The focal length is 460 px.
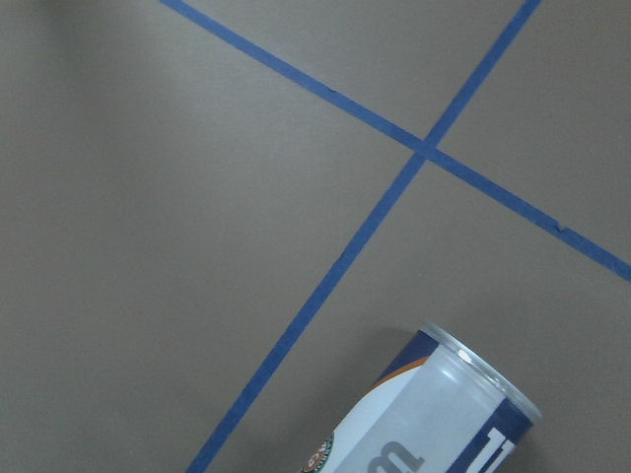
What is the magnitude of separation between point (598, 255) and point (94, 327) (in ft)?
1.132

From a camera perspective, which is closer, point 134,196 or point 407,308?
point 407,308

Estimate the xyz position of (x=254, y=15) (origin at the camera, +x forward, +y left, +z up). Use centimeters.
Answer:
(36.3, 4.8, 17.8)

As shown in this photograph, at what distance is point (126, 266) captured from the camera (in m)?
0.331

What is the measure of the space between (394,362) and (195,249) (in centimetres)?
16.2

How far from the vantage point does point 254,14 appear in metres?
0.364

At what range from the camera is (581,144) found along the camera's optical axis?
311 millimetres

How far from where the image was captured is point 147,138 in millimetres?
351

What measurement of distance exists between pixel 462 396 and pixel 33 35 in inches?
16.92

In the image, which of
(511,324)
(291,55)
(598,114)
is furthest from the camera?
(291,55)

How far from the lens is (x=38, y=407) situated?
0.317 m

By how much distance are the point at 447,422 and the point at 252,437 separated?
13.6 cm

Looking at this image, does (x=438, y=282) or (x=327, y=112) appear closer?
(x=438, y=282)

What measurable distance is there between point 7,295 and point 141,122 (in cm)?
16.2

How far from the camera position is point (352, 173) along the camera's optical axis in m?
0.326

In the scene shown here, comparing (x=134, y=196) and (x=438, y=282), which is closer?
(x=438, y=282)

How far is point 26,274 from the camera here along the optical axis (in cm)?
33.9

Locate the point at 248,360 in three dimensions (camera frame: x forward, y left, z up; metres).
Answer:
(0.307, 0.045, -0.082)

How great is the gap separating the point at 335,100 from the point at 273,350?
0.610 feet

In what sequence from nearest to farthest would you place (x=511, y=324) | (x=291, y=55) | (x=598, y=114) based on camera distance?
(x=511, y=324) → (x=598, y=114) → (x=291, y=55)

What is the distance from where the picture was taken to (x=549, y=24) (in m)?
0.332

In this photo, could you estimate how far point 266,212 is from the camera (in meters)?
0.328

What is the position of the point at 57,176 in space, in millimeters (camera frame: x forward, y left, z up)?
(353, 199, 48)
